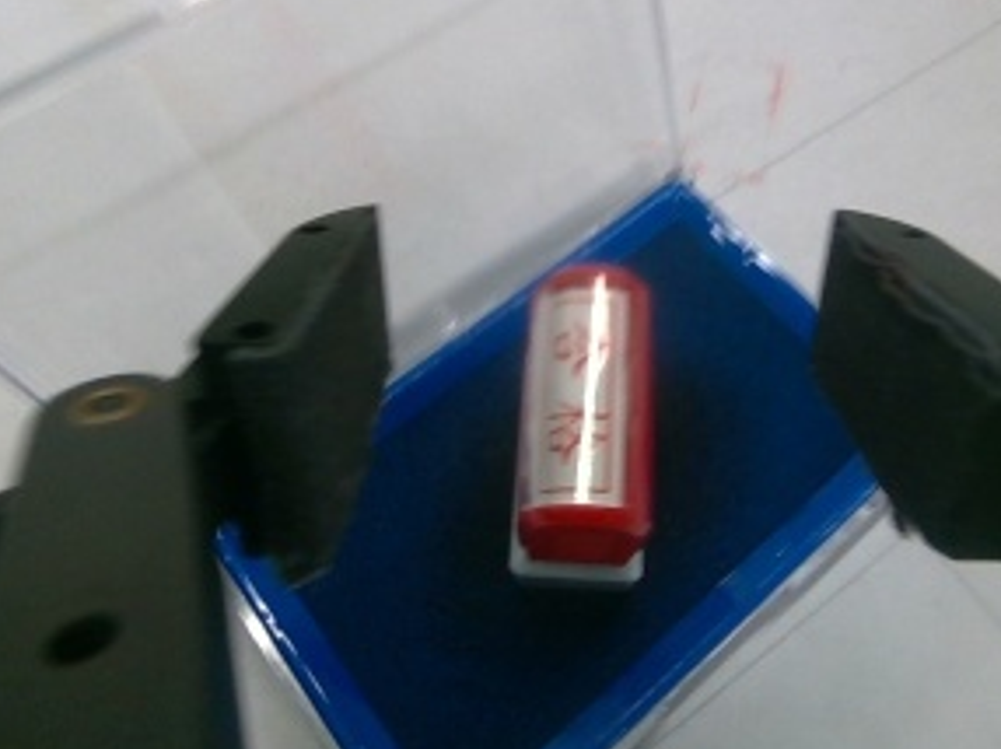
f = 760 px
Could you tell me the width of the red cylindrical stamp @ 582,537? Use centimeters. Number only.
2.3

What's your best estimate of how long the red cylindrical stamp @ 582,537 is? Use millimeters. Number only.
60

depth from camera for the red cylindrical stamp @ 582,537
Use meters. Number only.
0.134

